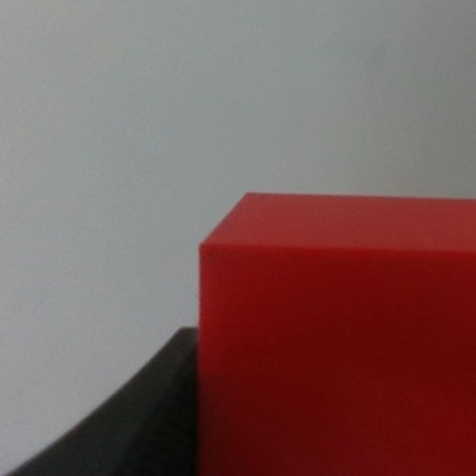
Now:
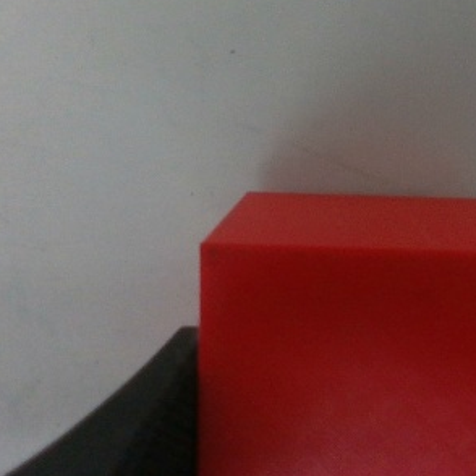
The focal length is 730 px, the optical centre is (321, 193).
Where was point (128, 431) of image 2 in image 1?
on the gripper
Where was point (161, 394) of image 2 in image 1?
on the gripper
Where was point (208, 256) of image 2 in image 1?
on the gripper
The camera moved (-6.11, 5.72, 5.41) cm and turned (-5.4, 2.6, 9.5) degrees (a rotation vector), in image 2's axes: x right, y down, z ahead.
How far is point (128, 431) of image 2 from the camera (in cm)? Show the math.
In image 1: it moves with the camera, so can't triangulate
Depth ≈ 8.4 cm
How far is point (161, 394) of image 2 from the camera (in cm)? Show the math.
In image 1: it moves with the camera, so can't triangulate
Depth ≈ 9.4 cm
